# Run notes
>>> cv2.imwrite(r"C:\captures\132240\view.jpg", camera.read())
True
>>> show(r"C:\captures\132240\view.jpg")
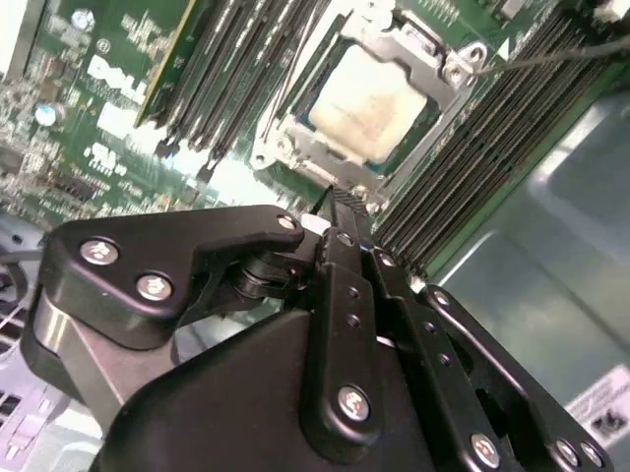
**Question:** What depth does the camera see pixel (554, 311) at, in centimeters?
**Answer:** 15.4 cm

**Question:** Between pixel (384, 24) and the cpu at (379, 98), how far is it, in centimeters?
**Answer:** 3.0 cm

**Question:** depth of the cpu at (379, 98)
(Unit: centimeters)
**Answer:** 17.6 cm

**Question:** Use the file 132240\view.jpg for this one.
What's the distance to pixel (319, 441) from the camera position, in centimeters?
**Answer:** 6.1 cm

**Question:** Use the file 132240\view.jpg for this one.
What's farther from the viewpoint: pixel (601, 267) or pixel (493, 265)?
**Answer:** pixel (493, 265)

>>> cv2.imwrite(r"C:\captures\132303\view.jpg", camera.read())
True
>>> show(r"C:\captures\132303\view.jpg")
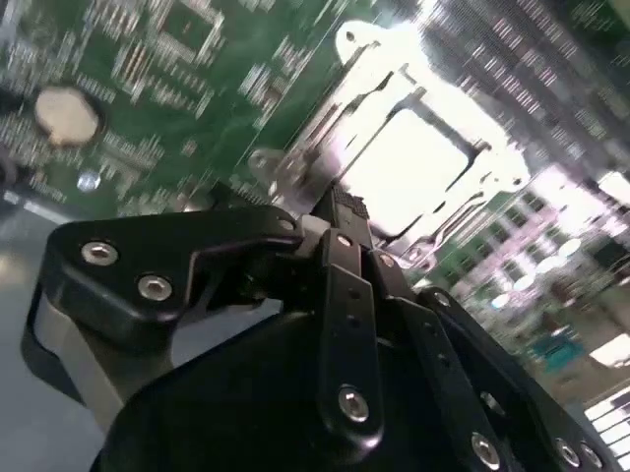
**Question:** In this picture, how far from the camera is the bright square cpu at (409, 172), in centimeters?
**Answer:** 15.6 cm

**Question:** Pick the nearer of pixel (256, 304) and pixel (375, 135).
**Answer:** pixel (256, 304)

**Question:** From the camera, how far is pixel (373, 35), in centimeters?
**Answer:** 13.3 cm

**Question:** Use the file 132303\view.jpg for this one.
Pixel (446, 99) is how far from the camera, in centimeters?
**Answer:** 14.6 cm

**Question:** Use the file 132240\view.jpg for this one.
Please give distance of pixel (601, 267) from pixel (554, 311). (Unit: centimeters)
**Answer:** 2.4 cm

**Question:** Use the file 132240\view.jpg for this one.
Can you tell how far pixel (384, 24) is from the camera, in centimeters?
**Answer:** 16.5 cm

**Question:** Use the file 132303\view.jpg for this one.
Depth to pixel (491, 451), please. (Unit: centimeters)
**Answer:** 6.6 cm

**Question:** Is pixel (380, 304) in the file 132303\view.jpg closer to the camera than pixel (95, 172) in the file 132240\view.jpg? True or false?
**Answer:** true

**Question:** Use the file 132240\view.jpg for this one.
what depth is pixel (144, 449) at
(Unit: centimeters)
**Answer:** 5.0 cm

